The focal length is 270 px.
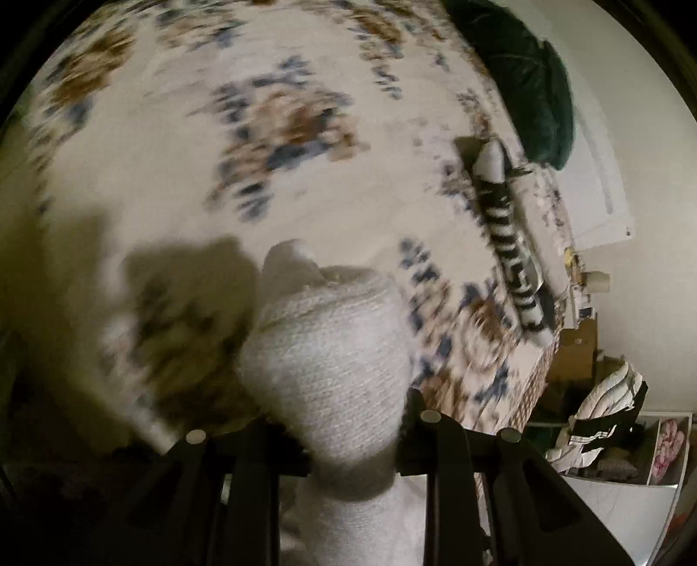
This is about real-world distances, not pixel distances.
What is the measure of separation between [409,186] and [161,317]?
378 mm

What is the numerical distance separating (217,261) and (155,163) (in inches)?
5.33

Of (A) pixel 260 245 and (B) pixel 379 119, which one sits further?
(B) pixel 379 119

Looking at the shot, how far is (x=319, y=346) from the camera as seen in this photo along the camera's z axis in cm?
7.4

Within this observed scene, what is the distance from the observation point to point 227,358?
250mm

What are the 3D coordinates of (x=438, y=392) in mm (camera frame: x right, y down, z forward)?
(144, 163, 401)

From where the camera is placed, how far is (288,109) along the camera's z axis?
0.912 feet

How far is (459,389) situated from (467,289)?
0.181 m

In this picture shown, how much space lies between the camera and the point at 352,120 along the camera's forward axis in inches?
13.10

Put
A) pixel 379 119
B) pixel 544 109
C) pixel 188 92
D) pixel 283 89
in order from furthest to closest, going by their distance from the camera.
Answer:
pixel 544 109
pixel 379 119
pixel 283 89
pixel 188 92

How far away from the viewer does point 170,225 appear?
0.221 meters

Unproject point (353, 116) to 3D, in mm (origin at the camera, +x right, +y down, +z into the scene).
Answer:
(5, -262, 334)

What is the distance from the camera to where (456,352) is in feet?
1.400

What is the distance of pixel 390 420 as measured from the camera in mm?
79

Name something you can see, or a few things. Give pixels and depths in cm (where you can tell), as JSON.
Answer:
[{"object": "dark green cushion", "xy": [523, 74]}, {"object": "bed cover", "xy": [174, 174], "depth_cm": 21.7}, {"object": "striped sock", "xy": [505, 235], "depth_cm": 48.6}, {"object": "white sock", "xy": [327, 375], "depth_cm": 7.3}]

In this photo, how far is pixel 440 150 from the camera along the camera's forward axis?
0.441m

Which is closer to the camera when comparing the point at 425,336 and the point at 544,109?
the point at 425,336

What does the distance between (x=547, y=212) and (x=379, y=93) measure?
0.919m
